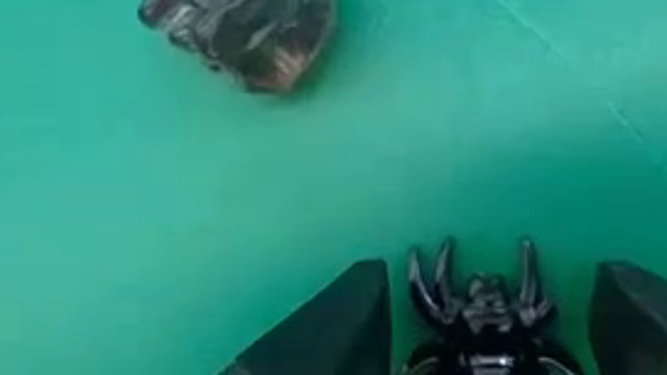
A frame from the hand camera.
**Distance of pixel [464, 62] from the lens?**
10.0 cm

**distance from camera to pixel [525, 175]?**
9.8 cm

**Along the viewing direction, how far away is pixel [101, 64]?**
11.0 cm

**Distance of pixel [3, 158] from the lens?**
11.3 cm

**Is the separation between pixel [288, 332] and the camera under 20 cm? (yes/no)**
yes

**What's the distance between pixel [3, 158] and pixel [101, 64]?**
1.9 cm

